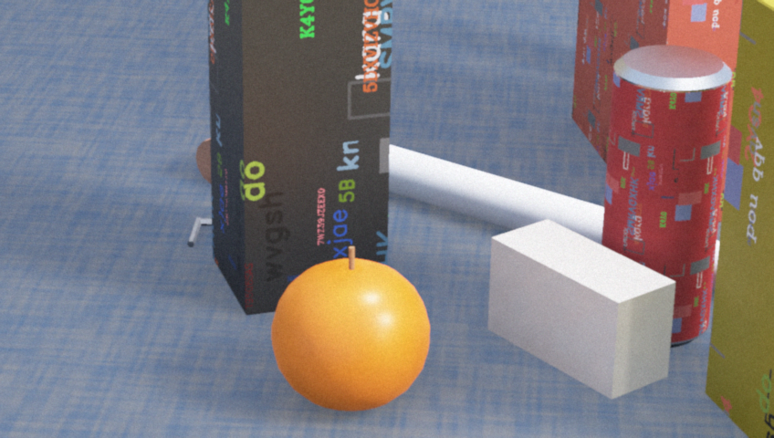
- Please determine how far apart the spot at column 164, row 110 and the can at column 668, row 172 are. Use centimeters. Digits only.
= 40.7
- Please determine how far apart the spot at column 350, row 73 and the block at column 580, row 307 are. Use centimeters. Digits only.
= 15.2
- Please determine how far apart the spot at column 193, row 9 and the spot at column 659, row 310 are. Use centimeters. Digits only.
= 58.5
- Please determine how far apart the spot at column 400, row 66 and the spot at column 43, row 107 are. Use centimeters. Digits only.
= 23.2
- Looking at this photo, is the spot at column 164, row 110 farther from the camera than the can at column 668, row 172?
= Yes
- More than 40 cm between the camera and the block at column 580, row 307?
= Yes
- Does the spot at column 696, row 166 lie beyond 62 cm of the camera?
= Yes
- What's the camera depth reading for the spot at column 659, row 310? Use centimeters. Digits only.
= 88.4
